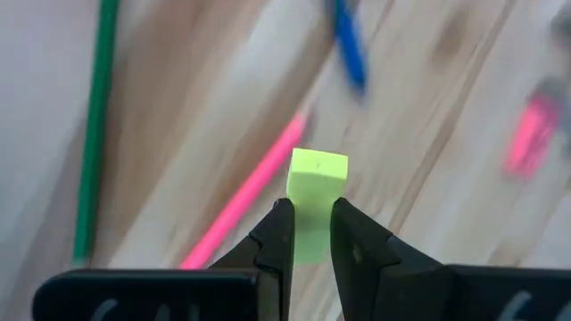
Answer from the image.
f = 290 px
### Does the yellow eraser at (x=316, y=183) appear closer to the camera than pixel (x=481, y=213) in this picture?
Yes.

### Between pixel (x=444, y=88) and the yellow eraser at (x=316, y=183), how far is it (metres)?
About 0.140 metres.

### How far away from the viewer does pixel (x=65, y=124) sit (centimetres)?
The camera is 13.1 centimetres from pixel (x=65, y=124).

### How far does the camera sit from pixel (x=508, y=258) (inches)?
Close to 8.6 inches.

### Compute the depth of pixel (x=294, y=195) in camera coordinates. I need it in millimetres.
Estimated at 102 millimetres.

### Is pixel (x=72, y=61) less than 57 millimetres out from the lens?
No.

